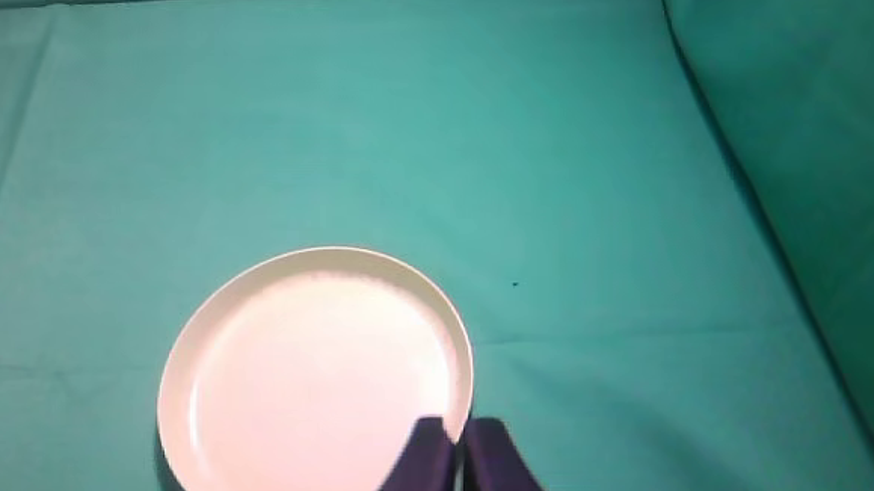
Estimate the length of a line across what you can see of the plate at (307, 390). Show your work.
Real size ≈ 18.7 cm
Opposite edges: (183, 490), (435, 285)
Size in the image = √((435 - 183)² + (490 - 285)²) = 325 px
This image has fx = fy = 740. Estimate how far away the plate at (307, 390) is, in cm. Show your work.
Depth = focal length × real size / size in the image = 740 × 18.7 / 325 = 42.6 cm
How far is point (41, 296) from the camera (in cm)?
51.1
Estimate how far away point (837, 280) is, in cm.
44.3
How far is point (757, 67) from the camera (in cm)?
48.8
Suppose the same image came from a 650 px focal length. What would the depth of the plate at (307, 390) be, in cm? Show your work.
Depth = focal length × real size / size in the image = 650 × 18.7 / 325 = 37.4 cm
